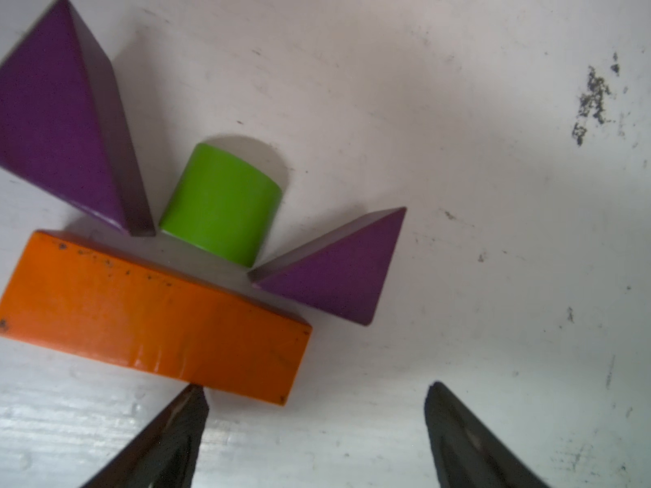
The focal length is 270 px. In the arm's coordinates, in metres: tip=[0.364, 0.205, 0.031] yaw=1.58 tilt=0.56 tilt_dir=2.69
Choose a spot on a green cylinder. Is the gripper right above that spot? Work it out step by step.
Green cylinder: at (220, 203)
Spot straight below the gripper: (304, 372)
Gap right in the picture ≈ -0.033 m
Gap up in the picture ≈ 0.062 m
Picture right, in the arm's axes = (cos(yaw), sin(yaw)) = (cos(1.58), sin(1.58)) = (-0.009, 1.000)
Picture up, in the arm's axes = (-sin(yaw), cos(yaw)) = (-1.000, -0.009)
Move = gap right × picture right + gap up × picture up = -0.033 × (-0.009, 1.000) + 0.062 × (-1.000, -0.009) = (-0.062, -0.034) m
New position = tip + move = (0.364, 0.205) + (-0.062, -0.034) = (0.302, 0.171) m
Length of the move = √((-0.062)² + (-0.034)²) = 0.071 m
Lined up (within 0.02 m)? 0.071 ≥ 0.02, so no
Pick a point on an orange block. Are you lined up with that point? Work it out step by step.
Orange block: at (152, 317)
Spot straight below the gripper: (304, 372)
Gap right in the picture ≈ -0.053 m
Gap up in the picture ≈ 0.028 m
Picture right, in the arm's axes = (cos(yaw), sin(yaw)) = (cos(1.58), sin(1.58)) = (-0.009, 1.000)
Picture up, in the arm's axes = (-sin(yaw), cos(yaw)) = (-1.000, -0.009)
Move = gap right × picture right + gap up × picture up = -0.053 × (-0.009, 1.000) + 0.028 × (-1.000, -0.009) = (-0.028, -0.053) m
New position = tip + move = (0.364, 0.205) + (-0.028, -0.053) = (0.336, 0.152) m
Length of the move = √((-0.028)² + (-0.053)²) = 0.060 m
Lined up (within 0.02 m)? 0.060 ≥ 0.02, so no
